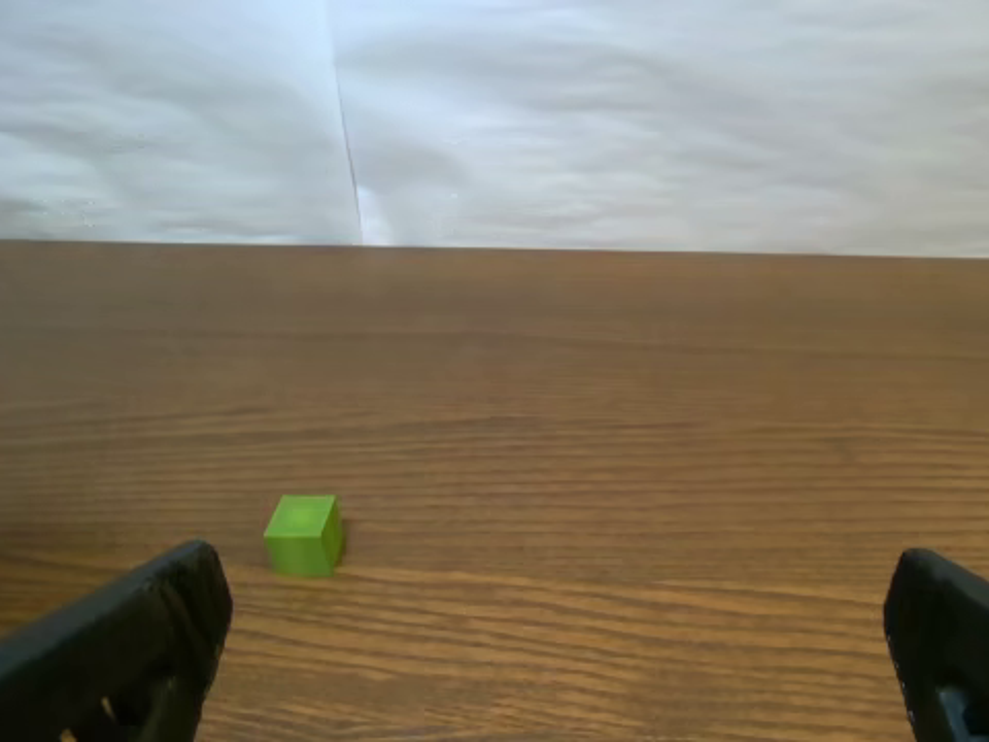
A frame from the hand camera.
(1) From the fingertips, how far forward (along the gripper axis) is the green cube?
Options: 0.075 m | 0.161 m | 0.345 m
Solution: 0.161 m
(2) how far is the green cube off the gripper centerline, left or right?
Options: 0.116 m to the left | 0.116 m to the right
Solution: 0.116 m to the left
